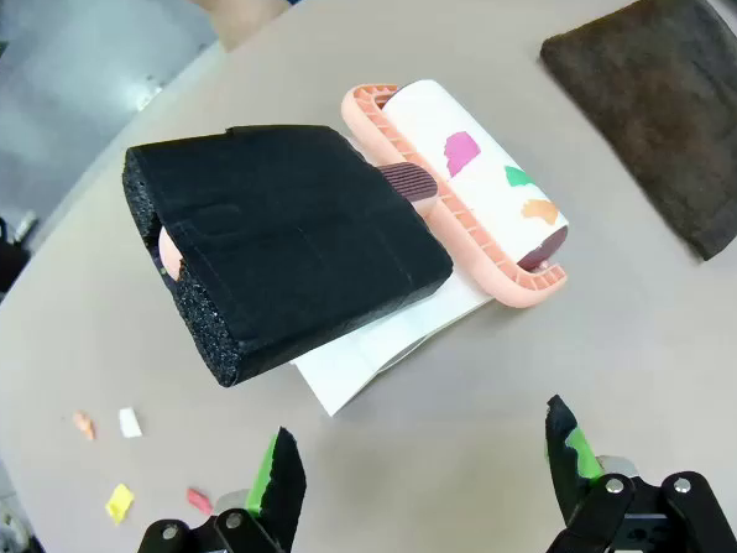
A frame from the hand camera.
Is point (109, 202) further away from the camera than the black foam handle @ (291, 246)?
Yes.
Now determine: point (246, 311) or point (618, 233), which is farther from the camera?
Point (618, 233) lies farther out.
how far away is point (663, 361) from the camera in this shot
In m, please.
Approximately 0.21 m.
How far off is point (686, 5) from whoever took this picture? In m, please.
0.22 m or so.
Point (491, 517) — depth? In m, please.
0.21 m or so.
